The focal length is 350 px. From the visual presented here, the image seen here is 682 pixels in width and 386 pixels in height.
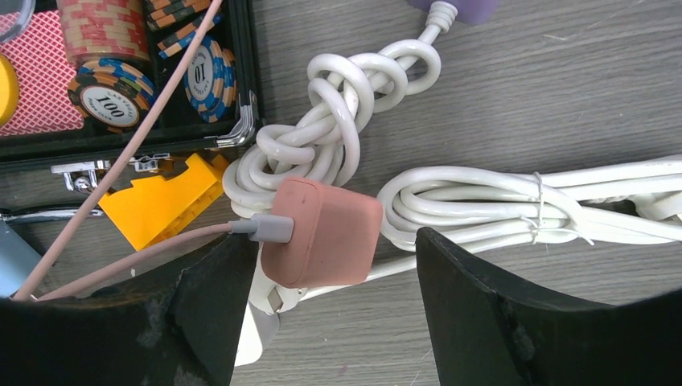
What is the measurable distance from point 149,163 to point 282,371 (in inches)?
5.92

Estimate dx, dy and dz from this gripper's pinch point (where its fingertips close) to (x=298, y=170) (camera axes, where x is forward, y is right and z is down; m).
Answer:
(0.021, -0.018, -0.029)

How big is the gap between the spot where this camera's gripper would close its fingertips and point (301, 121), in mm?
57

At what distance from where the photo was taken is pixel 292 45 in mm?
202

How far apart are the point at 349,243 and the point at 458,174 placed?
2.75 inches

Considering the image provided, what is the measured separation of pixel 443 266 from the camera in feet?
0.356

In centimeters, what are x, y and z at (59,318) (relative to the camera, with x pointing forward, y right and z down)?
(4.7, -3.8, 1.7)

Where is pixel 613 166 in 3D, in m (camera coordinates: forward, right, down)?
(0.159, 0.125, -0.013)

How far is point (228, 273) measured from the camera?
11.4 cm

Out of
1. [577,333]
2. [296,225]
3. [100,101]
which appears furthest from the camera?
[100,101]

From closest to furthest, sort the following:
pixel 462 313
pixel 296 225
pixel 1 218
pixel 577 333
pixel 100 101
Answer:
pixel 577 333 < pixel 462 313 < pixel 296 225 < pixel 100 101 < pixel 1 218

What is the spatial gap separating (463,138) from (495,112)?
0.87 inches

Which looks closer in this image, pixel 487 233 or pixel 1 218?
pixel 487 233

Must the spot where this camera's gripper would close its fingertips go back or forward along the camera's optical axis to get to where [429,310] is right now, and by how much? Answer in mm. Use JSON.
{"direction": "back", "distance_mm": 24}

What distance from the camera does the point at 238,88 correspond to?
0.173 m

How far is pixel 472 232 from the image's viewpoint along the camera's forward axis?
177 mm

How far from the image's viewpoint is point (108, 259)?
0.754ft

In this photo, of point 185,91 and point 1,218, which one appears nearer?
point 185,91

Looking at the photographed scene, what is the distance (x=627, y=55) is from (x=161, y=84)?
250mm

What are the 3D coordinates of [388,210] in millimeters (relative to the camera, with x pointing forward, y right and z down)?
(184, 24, 9)

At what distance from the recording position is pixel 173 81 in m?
0.172

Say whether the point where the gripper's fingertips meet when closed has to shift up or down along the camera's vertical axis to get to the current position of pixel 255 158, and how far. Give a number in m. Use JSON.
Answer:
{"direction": "up", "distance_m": 0.035}

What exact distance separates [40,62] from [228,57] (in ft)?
0.384

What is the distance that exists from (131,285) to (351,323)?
6.12 inches

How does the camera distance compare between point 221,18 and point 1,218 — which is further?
point 1,218

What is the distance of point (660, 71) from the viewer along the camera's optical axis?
0.596 ft

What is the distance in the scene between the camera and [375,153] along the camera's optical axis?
0.203 meters
